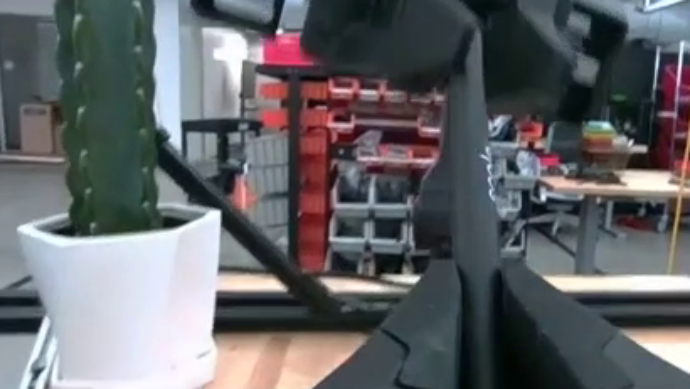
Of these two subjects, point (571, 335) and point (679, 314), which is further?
point (679, 314)

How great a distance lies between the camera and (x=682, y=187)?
207.2 cm

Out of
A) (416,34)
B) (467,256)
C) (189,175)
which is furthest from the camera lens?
(189,175)

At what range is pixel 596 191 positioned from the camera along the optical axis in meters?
2.12

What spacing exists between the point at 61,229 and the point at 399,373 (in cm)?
45.9

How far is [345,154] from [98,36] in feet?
6.39

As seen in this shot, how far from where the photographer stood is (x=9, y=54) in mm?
5760

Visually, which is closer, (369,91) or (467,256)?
(467,256)

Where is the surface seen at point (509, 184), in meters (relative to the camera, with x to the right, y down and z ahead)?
(0.649, -0.040, 2.073)

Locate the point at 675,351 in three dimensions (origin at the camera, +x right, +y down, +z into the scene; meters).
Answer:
(0.336, 0.160, 0.510)

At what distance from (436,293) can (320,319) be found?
19.78 inches

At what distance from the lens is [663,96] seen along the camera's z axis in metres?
4.37

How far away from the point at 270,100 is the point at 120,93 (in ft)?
7.38

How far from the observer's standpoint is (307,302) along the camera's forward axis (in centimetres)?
57.4

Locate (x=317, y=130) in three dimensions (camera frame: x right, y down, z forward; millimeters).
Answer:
(-112, -282, 2440)

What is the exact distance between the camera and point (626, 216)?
175.15 inches

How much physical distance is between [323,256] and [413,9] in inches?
91.73

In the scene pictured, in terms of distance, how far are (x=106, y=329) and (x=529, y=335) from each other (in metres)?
0.41

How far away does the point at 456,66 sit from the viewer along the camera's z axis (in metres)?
0.15

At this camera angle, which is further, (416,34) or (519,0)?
(519,0)

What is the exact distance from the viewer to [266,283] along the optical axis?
681 millimetres

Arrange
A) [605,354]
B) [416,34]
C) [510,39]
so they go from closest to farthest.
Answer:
[605,354], [416,34], [510,39]

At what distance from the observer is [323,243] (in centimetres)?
246.2
